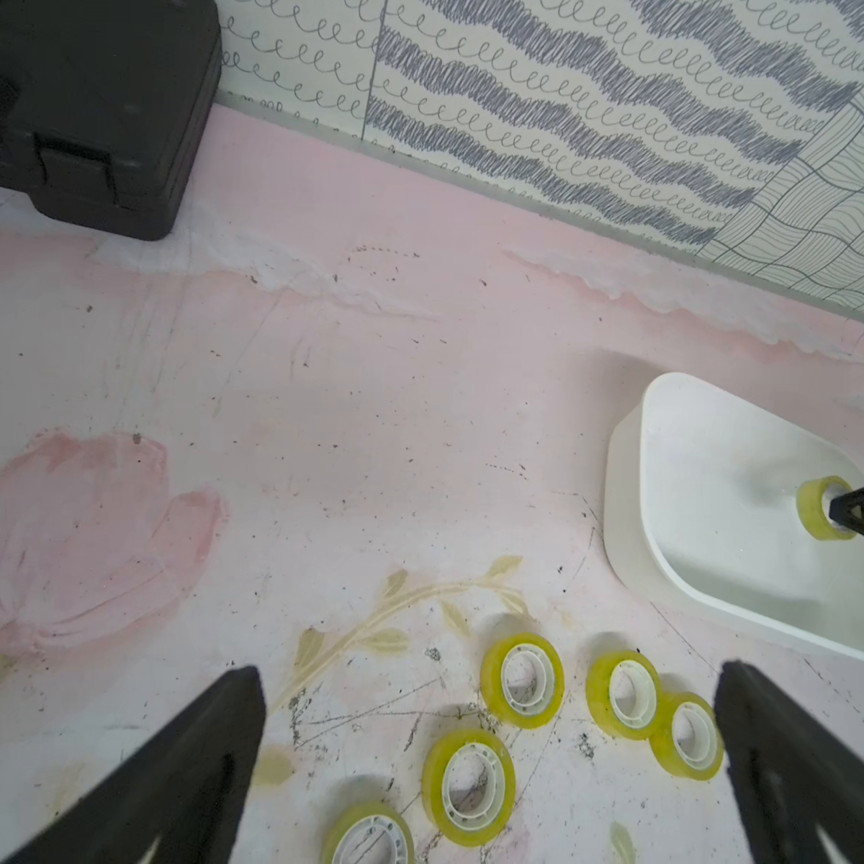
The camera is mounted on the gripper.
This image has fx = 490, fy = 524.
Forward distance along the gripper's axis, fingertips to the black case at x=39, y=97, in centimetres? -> 25.1 cm
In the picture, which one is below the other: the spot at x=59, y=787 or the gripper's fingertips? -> the spot at x=59, y=787
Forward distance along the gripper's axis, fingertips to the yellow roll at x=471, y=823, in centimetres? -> 7.4 cm
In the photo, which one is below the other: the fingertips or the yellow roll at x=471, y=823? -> the yellow roll at x=471, y=823
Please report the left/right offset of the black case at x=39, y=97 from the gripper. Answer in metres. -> left by 0.248 m
